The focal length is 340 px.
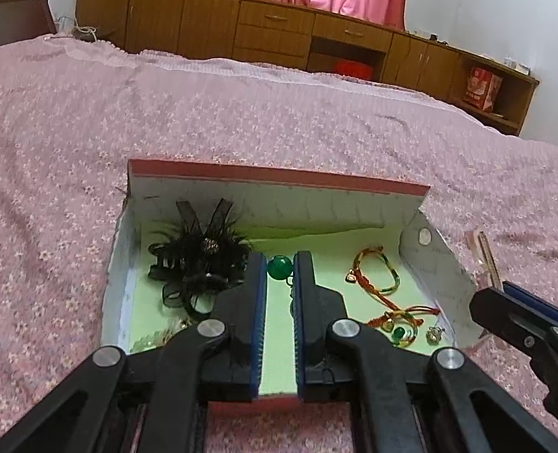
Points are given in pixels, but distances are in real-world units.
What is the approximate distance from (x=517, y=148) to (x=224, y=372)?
77.0cm

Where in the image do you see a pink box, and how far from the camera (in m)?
(277, 175), 0.267 m

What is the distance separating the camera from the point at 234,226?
28.9cm

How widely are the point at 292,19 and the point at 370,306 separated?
2.152m

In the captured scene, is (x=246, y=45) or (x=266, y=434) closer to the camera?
(x=266, y=434)

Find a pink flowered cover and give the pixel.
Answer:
(8, 171)

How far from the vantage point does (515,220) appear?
0.433 meters

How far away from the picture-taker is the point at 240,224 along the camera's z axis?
290 mm

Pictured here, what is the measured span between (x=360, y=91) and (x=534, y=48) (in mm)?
1636

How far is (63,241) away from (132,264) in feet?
0.219

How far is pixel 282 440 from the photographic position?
0.589 feet

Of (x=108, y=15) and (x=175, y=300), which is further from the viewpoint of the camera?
(x=108, y=15)

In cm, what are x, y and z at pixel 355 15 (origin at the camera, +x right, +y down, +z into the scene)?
(59.1, -158.4, 215.4)

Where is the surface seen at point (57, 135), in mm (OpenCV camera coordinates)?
(-318, -120, 393)

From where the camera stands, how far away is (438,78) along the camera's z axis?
2050 mm

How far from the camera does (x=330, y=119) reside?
578mm

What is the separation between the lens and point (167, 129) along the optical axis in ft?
1.511

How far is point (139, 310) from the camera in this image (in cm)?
23.0

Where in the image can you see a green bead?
(280, 267)

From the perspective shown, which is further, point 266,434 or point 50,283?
point 50,283
